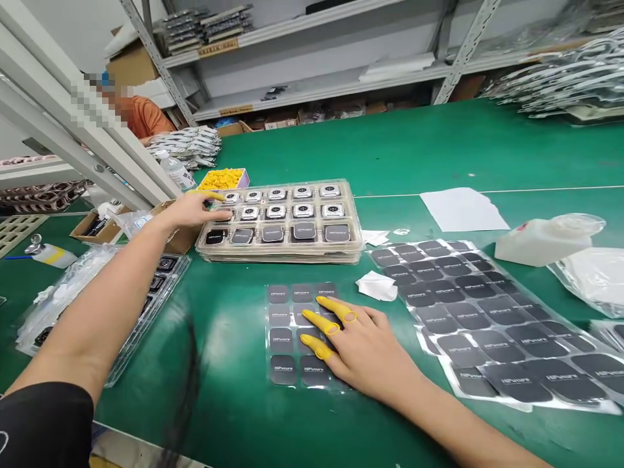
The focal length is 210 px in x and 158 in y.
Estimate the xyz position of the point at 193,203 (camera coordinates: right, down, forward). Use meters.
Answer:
(-0.207, -0.073, 0.326)

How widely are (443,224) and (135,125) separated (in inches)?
53.41

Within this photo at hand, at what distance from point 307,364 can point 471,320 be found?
24.4cm

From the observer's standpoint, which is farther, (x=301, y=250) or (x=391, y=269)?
(x=391, y=269)

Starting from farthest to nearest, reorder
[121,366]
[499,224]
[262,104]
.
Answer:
[262,104]
[499,224]
[121,366]

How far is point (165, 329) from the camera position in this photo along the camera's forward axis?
1.053 feet

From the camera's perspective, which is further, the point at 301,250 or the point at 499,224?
the point at 499,224

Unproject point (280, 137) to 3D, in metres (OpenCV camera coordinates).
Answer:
(-0.150, -0.583, 0.956)

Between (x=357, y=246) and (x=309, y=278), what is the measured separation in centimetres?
11.6

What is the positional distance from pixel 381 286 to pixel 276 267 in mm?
181

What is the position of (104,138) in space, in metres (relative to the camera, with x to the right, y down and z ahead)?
(-0.416, -0.261, 0.326)

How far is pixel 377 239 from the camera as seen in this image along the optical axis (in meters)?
0.459

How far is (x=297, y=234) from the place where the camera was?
378 mm

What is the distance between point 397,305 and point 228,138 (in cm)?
131.1

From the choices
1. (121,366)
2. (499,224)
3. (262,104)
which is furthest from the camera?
(262,104)

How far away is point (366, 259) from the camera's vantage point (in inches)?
16.81

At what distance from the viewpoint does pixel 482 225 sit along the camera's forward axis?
48.5cm

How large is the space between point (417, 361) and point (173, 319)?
1.303 ft

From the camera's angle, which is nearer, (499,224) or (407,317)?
(407,317)

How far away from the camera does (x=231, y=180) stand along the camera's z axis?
525 millimetres

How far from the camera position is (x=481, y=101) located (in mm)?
901

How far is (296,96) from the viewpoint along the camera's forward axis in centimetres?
152.1

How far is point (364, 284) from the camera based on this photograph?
0.377 metres
